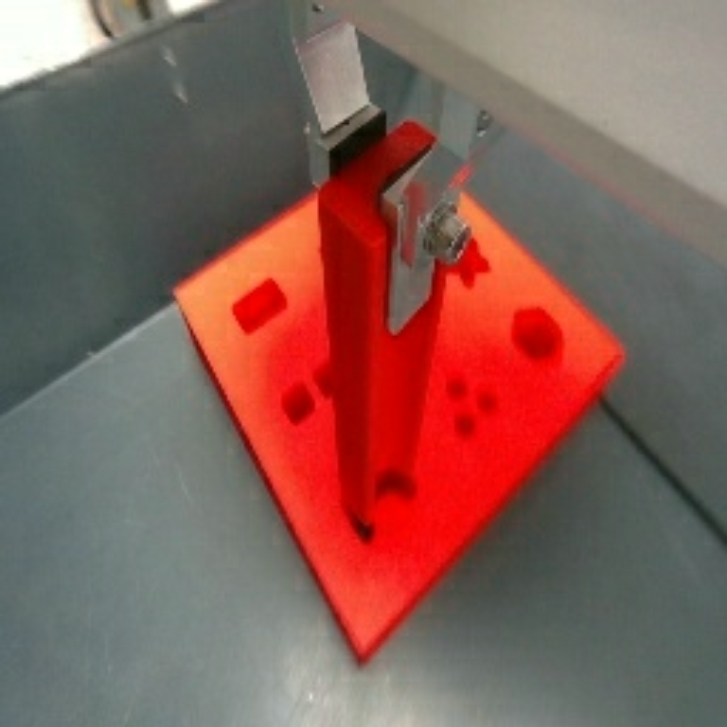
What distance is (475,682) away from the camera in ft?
0.853

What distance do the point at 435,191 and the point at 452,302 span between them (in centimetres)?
20.8

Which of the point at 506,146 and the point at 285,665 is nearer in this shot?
the point at 285,665

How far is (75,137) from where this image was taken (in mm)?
301

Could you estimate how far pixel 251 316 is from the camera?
0.328 meters

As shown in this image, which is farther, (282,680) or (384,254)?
(282,680)

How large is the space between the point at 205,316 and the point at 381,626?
0.642 feet

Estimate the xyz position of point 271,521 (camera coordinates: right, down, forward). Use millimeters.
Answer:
(-58, 81, 303)

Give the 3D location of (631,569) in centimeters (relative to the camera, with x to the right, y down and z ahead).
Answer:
(18.1, 10.1, 28.7)

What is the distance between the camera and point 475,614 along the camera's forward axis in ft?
0.906

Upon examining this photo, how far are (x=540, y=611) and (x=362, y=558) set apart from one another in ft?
0.406

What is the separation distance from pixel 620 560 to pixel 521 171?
23.7 cm

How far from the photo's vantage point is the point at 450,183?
117mm

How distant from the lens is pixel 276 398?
28.7 centimetres

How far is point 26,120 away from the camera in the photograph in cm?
28.3

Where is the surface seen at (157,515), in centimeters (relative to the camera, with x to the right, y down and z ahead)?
(-13.7, 7.9, 30.5)

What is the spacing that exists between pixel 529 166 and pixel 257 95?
23.0 centimetres

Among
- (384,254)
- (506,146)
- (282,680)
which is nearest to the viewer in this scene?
(384,254)

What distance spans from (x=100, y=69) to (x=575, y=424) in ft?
1.246

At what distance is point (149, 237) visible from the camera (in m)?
0.355

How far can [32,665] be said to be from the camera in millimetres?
266

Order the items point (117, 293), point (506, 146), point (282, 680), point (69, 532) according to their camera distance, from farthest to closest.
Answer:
point (506, 146), point (117, 293), point (69, 532), point (282, 680)

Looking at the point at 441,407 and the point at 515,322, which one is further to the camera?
the point at 515,322
